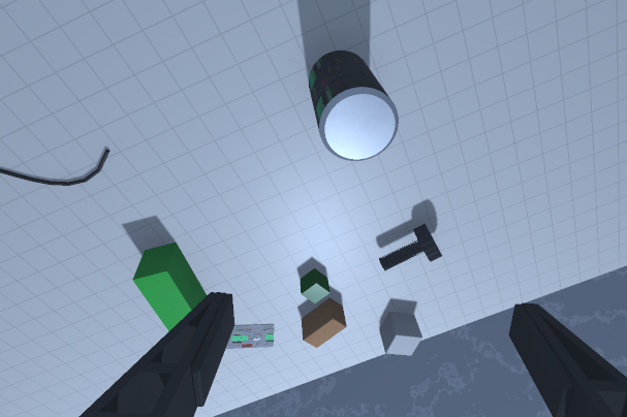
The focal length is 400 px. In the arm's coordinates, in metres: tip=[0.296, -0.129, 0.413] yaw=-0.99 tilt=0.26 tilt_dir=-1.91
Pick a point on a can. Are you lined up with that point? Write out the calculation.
Can: at (351, 106)
Going straight down, the gripper lands at: (300, 36)
Error right in the image ≈ 0.033 m
Error up in the image ≈ -0.028 m
Image right, in the arm's axes = (cos(yaw), sin(yaw)) = (cos(-0.99), sin(-0.99)) = (0.549, -0.836)
Image up, in the arm's axes = (-sin(yaw), cos(yaw)) = (0.836, 0.549)
Move = error right × image right + error up × image up = 0.033 × (0.549, -0.836) + (-0.028) × (0.836, 0.549) = (-0.005, -0.043) m
Goal = tip + move = (0.296, -0.129) + (-0.005, -0.043) = (0.291, -0.172) m
Length of the move = √((-0.005)² + (-0.043)²) = 0.043 m
Lined up (within 0.02 m)? 0.043 ≥ 0.02, so no
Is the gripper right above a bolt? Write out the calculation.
Bolt: at (412, 249)
Going straight down, the gripper lands at: (300, 36)
Error right in the image ≈ 0.139 m
Error up in the image ≈ -0.271 m
Image right, in the arm's axes = (cos(yaw), sin(yaw)) = (cos(-0.99), sin(-0.99)) = (0.549, -0.836)
Image up, in the arm's axes = (-sin(yaw), cos(yaw)) = (0.836, 0.549)
Move = error right × image right + error up × image up = 0.139 × (0.549, -0.836) + (-0.271) × (0.836, 0.549) = (-0.150, -0.265) m
Goal = tip + move = (0.296, -0.129) + (-0.150, -0.265) = (0.146, -0.394) m
Length of the move = √((-0.150)² + (-0.265)²) = 0.305 m
Lined up (within 0.02 m)? 0.305 ≥ 0.02, so no
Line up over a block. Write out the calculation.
Block: at (168, 283)
Going straight down, the gripper lands at: (300, 36)
Error right in the image ≈ -0.168 m
Error up in the image ≈ -0.270 m
Image right, in the arm's axes = (cos(yaw), sin(yaw)) = (cos(-0.99), sin(-0.99)) = (0.549, -0.836)
Image up, in the arm's axes = (-sin(yaw), cos(yaw)) = (0.836, 0.549)
Move = error right × image right + error up × image up = -0.168 × (0.549, -0.836) + (-0.270) × (0.836, 0.549) = (-0.318, -0.008) m
Goal = tip + move = (0.296, -0.129) + (-0.318, -0.008) = (-0.022, -0.137) m
Length of the move = √((-0.318)² + (-0.008)²) = 0.318 m
Lined up to begin with (within 0.02 m)? 0.318 ≥ 0.02, so no
